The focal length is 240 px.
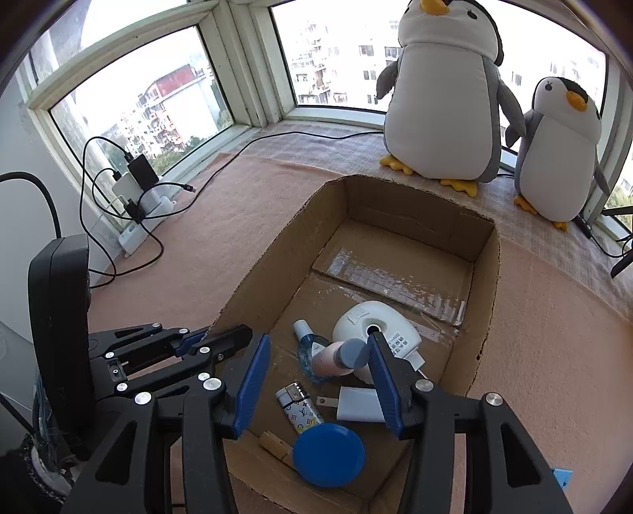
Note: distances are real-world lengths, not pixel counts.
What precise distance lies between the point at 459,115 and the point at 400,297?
0.232 meters

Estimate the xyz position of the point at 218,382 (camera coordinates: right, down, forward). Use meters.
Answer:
(-0.035, 0.038, 0.076)

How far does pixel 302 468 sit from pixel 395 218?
0.238 m

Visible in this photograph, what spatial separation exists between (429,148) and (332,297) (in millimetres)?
231

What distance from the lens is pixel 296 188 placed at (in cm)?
33.4

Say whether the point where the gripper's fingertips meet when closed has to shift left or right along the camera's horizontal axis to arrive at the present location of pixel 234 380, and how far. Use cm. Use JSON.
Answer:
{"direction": "left", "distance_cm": 3.1}

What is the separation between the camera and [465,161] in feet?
0.821

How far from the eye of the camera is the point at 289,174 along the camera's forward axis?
0.359 metres

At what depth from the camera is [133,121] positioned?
1.018 feet

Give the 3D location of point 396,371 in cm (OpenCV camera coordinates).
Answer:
(3.0, 3.7, 8.5)

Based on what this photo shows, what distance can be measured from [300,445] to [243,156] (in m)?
0.478

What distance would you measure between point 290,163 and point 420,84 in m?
0.240

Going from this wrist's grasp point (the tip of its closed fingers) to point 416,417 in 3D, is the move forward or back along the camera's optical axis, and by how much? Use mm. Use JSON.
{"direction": "back", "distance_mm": 66}

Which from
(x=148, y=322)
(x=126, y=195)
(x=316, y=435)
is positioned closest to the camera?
(x=316, y=435)

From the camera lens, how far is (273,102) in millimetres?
462

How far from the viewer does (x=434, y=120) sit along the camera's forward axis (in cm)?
23.4

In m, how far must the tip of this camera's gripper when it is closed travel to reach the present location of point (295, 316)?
0.094

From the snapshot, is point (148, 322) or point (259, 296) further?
point (148, 322)

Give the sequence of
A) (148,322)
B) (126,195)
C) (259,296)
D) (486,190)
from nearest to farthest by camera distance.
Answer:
1. (259,296)
2. (148,322)
3. (486,190)
4. (126,195)

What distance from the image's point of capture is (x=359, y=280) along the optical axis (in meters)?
0.228

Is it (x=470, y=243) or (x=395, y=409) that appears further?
(x=470, y=243)

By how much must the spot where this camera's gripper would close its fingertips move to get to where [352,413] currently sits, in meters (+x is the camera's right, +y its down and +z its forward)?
(0.021, 0.051, 0.006)

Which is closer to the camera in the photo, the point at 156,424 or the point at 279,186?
the point at 156,424

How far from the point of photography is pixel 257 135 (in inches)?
19.07

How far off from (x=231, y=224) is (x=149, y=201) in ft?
0.601

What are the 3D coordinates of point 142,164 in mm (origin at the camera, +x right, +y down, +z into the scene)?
(-306, -192, 313)

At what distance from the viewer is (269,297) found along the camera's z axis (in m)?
0.207
